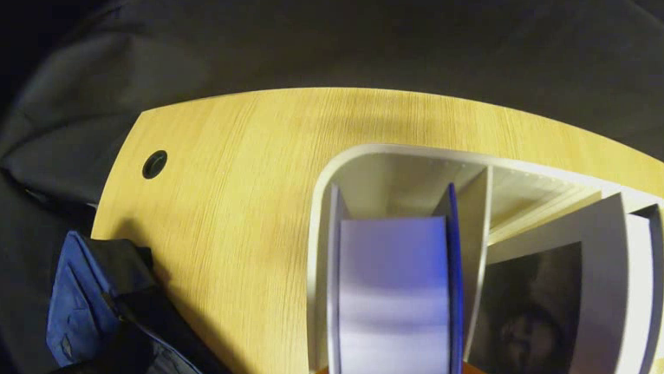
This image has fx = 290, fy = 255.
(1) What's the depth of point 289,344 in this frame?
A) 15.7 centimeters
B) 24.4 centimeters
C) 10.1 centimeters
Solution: B)
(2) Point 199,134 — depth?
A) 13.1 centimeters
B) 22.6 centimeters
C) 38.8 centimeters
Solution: C)
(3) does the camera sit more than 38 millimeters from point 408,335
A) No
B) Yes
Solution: B)
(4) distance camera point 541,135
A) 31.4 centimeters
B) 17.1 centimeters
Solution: A)
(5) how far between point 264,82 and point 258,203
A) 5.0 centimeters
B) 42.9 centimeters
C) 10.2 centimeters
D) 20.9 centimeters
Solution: D)
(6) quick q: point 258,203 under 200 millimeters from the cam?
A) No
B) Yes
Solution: A)
